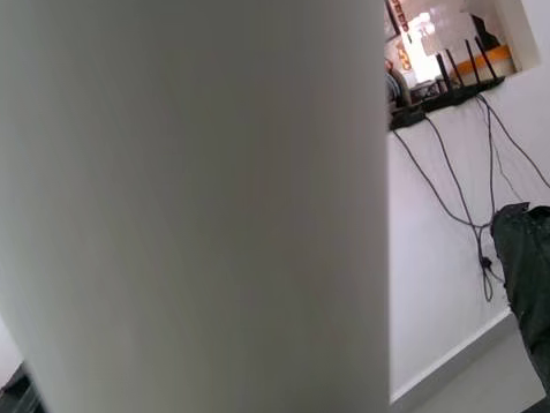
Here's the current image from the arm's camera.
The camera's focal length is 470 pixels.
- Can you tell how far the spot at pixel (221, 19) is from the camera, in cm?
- 3.9 centimetres.
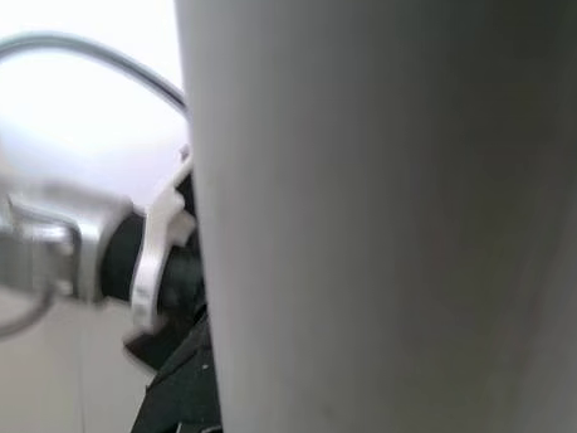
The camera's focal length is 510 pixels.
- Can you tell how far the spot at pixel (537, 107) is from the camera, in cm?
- 3.8 centimetres.
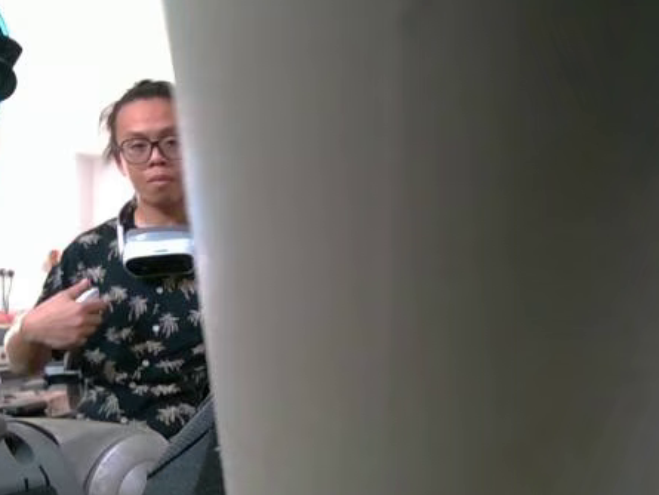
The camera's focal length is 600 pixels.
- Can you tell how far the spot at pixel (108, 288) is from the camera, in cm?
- 126.8 centimetres.
